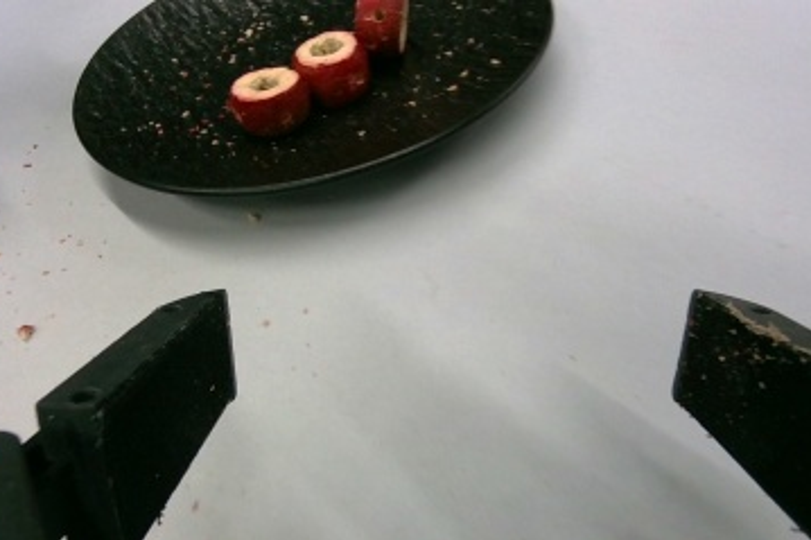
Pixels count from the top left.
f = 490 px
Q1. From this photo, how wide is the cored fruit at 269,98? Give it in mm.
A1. Around 29 mm

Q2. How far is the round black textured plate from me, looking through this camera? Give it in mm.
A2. Around 196 mm

